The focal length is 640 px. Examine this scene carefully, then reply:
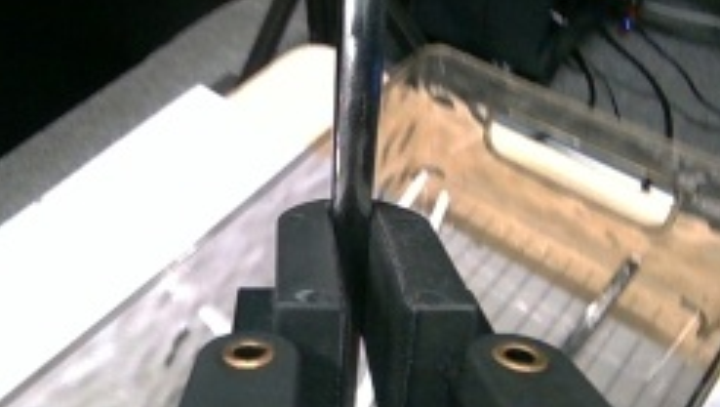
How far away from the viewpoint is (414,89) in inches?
11.75

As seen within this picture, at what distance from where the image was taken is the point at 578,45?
4.706ft

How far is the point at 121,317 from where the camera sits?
0.211 meters

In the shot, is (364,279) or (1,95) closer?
(364,279)

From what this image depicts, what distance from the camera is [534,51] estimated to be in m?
1.294

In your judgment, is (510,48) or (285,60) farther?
(510,48)

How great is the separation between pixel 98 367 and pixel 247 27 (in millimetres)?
1357

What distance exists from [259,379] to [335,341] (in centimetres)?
1.3

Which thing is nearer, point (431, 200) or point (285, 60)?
point (431, 200)

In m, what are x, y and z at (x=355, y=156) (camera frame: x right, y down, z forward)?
(-0.001, -0.007, 0.095)

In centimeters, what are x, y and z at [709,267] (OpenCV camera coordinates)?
(13.7, 2.5, 26.8)

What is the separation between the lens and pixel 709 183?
0.805ft

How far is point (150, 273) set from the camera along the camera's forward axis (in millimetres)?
308

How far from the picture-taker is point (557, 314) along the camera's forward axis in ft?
0.941

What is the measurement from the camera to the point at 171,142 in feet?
1.190

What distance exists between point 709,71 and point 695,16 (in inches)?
6.00

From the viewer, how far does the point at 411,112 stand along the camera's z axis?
30.9 centimetres

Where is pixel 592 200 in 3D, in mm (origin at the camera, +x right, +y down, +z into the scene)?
(101, -1, 294)

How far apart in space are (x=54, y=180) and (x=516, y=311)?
1126 millimetres

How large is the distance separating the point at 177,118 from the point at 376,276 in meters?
0.310

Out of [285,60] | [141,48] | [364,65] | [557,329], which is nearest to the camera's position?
[364,65]

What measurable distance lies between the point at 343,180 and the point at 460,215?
9.23 inches

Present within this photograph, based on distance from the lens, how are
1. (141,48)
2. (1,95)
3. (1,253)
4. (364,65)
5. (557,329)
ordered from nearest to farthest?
(364,65) → (557,329) → (1,253) → (1,95) → (141,48)
